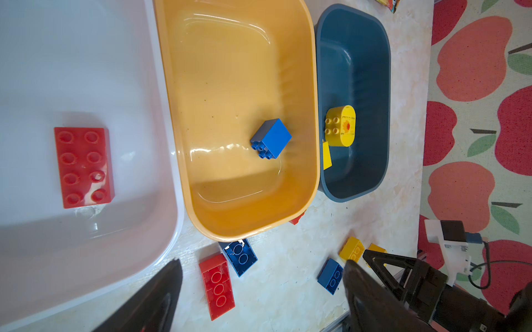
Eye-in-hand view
Input: Where does the blue lego at (272, 136) sit, left or right, with respect to the gripper? Tell me briefly.
Output: The blue lego at (272, 136) is positioned to the gripper's right.
Input: How far are the fingers' ends from the blue brick at (329, 278) (inches)? Roughly is fine. Tell me briefly.
Output: The straight-line distance between the gripper tips and the blue brick at (329, 278) is 12 inches.
Input: Is the target, the red lego at (82, 144), left or right of where the fingers are? Tell me briefly.
Output: With the gripper as reference, the red lego at (82, 144) sits to the left.
Input: Should the hand be moved left or right to match up with the white tub at (82, 75)? Tell me briefly.
Output: Aligning the TCP with the white tub at (82, 75) requires a shift to the left.
Input: Quick one: depth of the red lego at (82, 144) (inches)? Roughly is fine. Tell me briefly.
Output: The red lego at (82, 144) is at a depth of 6 inches.
